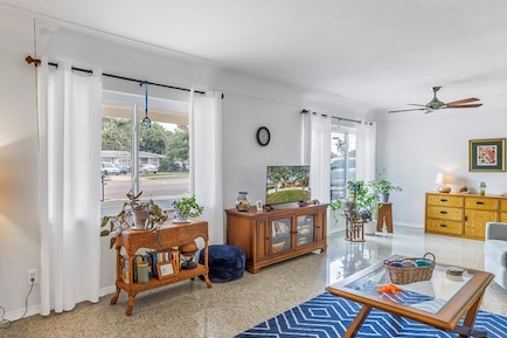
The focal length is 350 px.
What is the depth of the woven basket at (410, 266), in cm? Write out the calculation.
Edge pixels: (385, 268), (436, 262)
Physical span ≈ 34.8 cm
Apparent span = √((436 - 385)² + (268 - 262)²) = 51 px
Depth = focal length · physical span / apparent span = 350 · 34.8 / 51 = 238.8 cm
